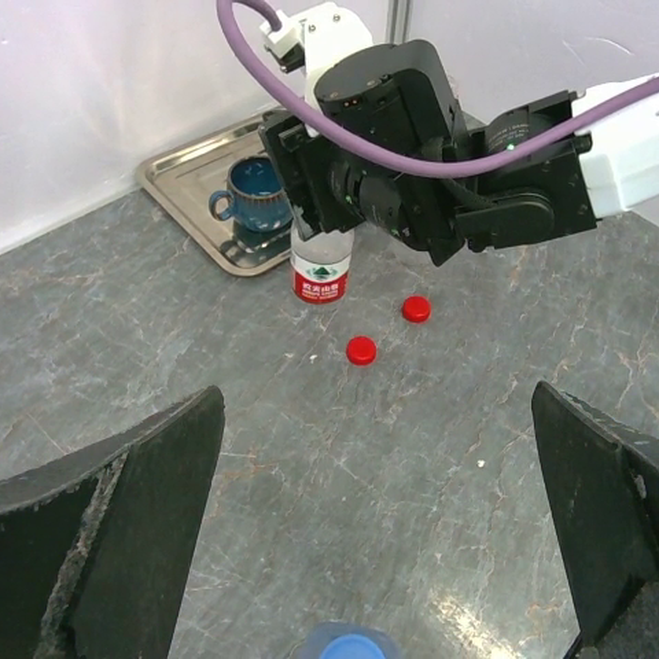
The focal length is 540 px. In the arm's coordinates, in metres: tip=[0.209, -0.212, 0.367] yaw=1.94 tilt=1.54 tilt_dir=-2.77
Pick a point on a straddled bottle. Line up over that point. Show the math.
Straddled bottle: pixel (323, 269)
Going straight down, the gripper lands at: (347, 624)
Gap right in the picture ≈ -0.038 m
Gap up in the picture ≈ 0.305 m
Picture right, in the arm's axes = (cos(yaw), sin(yaw)) = (cos(1.94), sin(1.94)) = (-0.361, 0.933)
Picture up, in the arm's axes = (-sin(yaw), cos(yaw)) = (-0.933, -0.361)
Move = gap right × picture right + gap up × picture up = -0.038 × (-0.361, 0.933) + 0.305 × (-0.933, -0.361) = (-0.271, -0.146) m
Target = tip + move = (0.209, -0.212) + (-0.271, -0.146) = (-0.062, -0.358) m
Distance to move = √((-0.271)² + (-0.146)²) = 0.308 m
Lined up before moving (within 0.02 m)? 0.308 ≥ 0.02, so no
